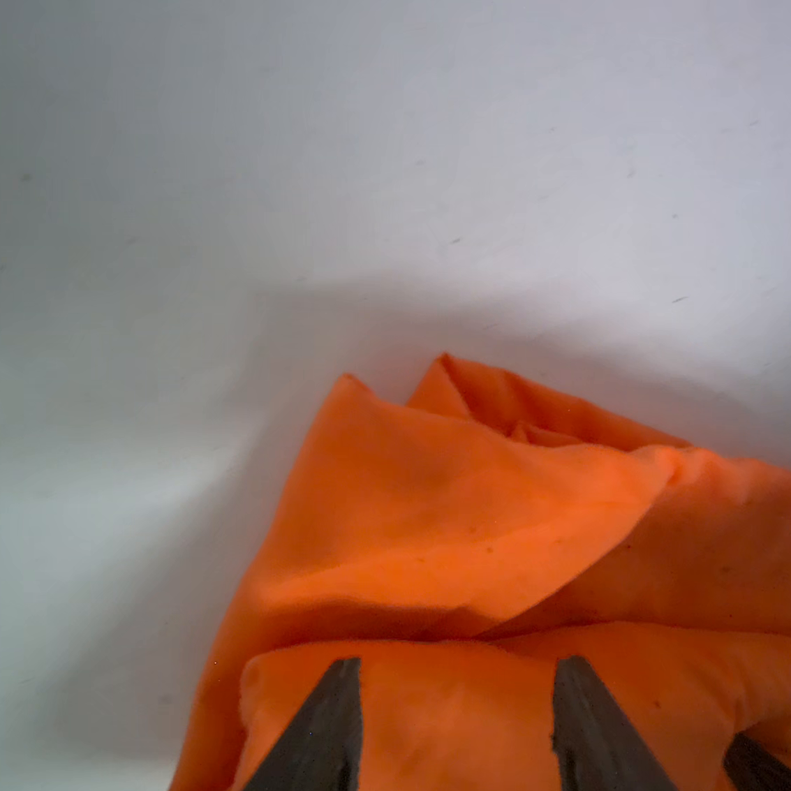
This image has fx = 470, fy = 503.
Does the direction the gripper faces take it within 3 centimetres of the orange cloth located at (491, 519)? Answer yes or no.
yes
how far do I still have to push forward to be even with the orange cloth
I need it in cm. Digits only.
2.6
